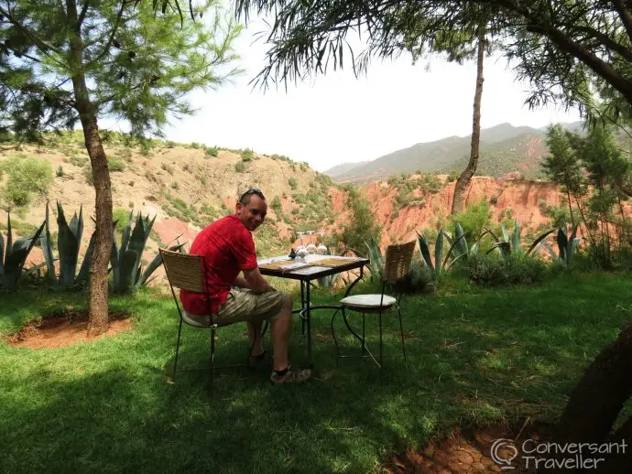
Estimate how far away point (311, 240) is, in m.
3.802
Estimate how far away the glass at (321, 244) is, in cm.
384.4
